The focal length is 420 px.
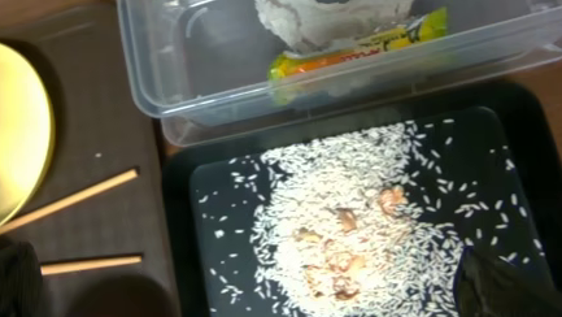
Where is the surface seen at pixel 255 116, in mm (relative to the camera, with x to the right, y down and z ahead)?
(-22, -35, 341)

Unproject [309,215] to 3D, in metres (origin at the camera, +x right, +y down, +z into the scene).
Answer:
(0.021, 0.043, 0.334)

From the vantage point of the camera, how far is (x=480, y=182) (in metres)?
0.326

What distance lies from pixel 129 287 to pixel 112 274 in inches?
0.72

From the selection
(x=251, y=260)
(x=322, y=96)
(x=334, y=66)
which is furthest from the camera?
(x=251, y=260)

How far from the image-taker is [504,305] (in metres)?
0.084

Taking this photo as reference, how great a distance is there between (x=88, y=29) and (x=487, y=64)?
344 millimetres

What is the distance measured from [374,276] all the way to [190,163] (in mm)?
165

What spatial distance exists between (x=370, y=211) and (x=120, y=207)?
20.4 cm

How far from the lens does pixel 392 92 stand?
0.338m

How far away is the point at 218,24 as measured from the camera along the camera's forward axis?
357 millimetres

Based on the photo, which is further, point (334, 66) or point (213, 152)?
point (213, 152)

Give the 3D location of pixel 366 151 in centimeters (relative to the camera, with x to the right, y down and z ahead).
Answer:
(6.6, -0.6, 33.6)

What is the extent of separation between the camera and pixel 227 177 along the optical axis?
0.345 meters

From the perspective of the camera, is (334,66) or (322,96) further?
(322,96)

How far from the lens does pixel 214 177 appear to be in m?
0.346

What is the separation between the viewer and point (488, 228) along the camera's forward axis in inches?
12.67

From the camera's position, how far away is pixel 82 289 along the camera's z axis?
1.133 ft

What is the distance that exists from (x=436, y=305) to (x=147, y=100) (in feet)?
0.811

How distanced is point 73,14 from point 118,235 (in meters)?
0.210

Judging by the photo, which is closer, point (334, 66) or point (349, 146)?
point (334, 66)

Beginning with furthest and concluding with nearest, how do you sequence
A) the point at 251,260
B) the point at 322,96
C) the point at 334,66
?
the point at 251,260 > the point at 322,96 > the point at 334,66

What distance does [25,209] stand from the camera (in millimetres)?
357
